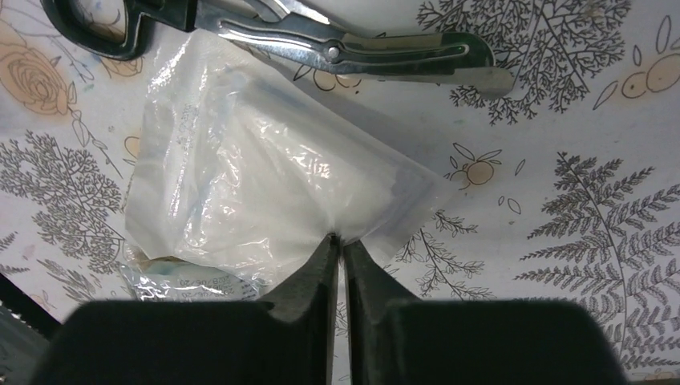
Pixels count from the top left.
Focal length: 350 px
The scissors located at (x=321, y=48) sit 10.9cm from the camera.
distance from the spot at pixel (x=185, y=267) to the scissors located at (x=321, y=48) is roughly 12.6cm
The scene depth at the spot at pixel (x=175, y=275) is 17.4cm.
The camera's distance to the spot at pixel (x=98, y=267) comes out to 19.0cm.
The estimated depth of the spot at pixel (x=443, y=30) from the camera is 10.3cm.
